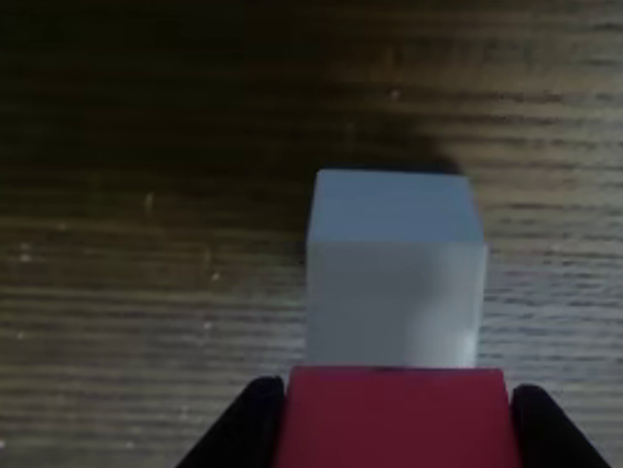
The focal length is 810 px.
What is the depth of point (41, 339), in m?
0.146
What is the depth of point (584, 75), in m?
0.134
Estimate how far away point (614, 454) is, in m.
0.158
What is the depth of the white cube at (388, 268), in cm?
11.3
